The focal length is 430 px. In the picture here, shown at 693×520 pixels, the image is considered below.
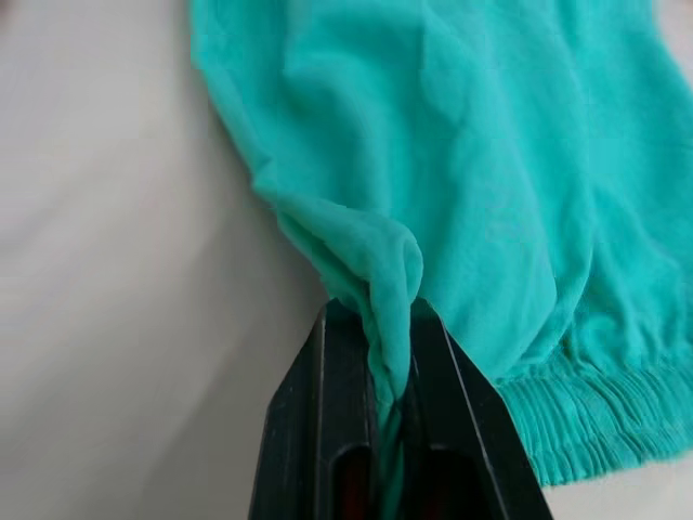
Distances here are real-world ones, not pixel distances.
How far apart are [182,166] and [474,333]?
99 mm

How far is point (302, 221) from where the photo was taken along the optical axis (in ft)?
0.307

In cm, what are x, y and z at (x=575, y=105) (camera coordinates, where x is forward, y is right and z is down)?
(16.9, 9.3, -6.1)

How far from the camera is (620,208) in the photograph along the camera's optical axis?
0.161m

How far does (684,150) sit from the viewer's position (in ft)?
0.602

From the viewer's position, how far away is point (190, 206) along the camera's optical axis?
127 mm

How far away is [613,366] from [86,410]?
145mm

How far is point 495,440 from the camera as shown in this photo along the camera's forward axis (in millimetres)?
57

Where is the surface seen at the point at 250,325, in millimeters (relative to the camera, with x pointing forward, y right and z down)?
(117, -26, 19)

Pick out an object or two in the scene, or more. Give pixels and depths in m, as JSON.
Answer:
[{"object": "gathered waistband", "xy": [601, 420], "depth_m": 0.112}]

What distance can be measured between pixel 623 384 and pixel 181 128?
0.156m

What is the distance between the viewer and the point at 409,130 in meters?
0.121

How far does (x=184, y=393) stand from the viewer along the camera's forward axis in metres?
0.105

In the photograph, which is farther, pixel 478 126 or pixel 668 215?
pixel 668 215

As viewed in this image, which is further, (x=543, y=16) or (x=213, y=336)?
(x=543, y=16)

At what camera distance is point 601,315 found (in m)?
0.135

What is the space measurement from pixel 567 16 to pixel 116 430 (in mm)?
236
